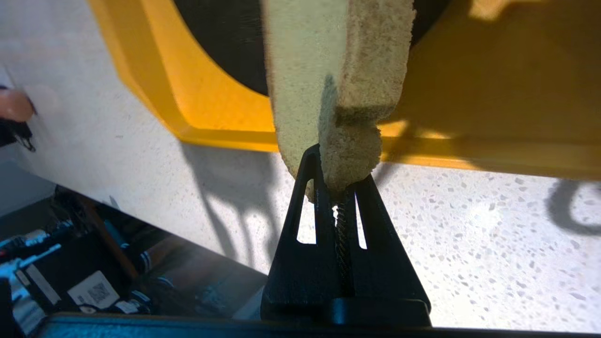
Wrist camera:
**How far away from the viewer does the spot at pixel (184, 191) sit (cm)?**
About 35.2 cm

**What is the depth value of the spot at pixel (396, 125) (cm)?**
About 17.7 cm

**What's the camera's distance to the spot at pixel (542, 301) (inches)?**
About 6.8 in

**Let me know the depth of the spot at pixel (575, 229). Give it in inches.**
About 5.9 in

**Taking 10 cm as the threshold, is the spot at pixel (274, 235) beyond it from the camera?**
Yes

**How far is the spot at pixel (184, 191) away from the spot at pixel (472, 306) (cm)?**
About 29.8 cm

